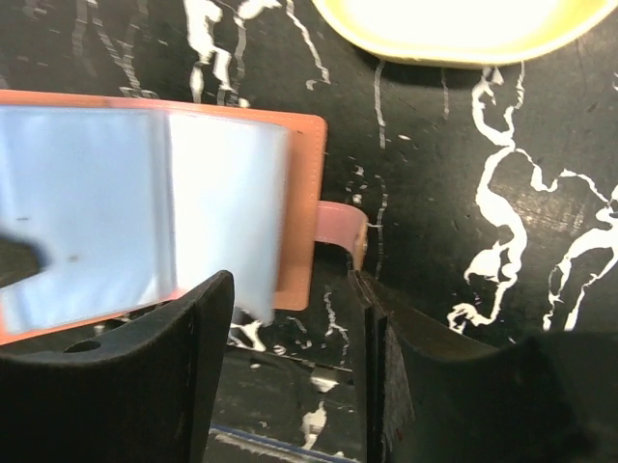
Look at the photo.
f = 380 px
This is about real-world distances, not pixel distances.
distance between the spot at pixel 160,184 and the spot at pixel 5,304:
78mm.
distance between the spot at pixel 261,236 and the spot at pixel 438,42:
110mm.
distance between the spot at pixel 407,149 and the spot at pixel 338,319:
99mm.
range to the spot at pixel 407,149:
174mm.
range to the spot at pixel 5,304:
153mm.
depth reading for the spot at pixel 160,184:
169mm.
